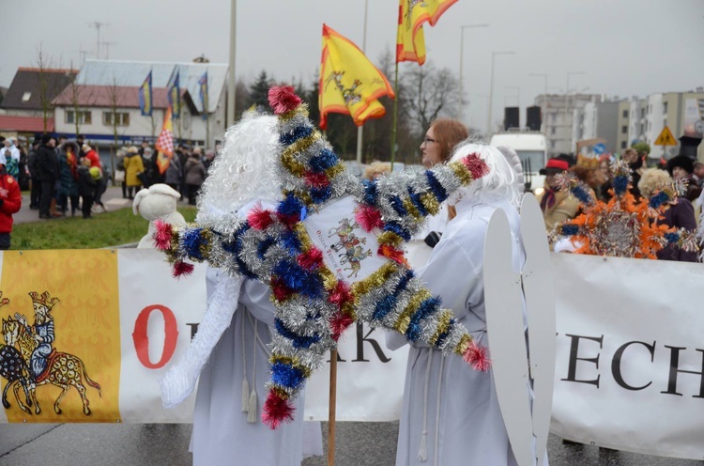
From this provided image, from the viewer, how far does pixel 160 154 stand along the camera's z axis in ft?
85.4

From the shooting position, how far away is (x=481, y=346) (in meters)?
3.06

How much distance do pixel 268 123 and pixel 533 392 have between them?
151 cm

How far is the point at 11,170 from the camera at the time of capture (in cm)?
2303

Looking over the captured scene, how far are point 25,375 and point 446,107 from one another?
7346 cm

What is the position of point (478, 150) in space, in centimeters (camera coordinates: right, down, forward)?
(49, -32, 333)

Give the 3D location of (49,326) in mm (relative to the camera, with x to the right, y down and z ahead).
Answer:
(-1817, 561, 5129)

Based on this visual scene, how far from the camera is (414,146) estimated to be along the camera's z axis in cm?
6362

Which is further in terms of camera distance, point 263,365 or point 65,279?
point 65,279

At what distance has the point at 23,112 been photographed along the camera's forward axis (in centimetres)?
7994

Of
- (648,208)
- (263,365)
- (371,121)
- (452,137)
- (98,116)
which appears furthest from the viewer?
(98,116)

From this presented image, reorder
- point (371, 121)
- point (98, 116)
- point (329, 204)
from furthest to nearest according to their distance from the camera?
1. point (98, 116)
2. point (371, 121)
3. point (329, 204)

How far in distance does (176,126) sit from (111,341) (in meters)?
71.2

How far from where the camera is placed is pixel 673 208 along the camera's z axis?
26.0ft

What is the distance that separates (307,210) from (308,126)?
312 millimetres

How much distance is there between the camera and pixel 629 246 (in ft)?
17.9

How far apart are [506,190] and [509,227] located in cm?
29

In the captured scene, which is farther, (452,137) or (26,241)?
(26,241)

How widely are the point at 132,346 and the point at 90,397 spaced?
0.39 m

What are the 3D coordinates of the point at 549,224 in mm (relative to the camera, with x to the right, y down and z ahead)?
(1969, -89, 8516)

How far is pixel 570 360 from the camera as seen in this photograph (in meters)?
5.29

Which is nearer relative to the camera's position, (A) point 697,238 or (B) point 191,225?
(B) point 191,225

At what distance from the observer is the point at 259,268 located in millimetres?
3107
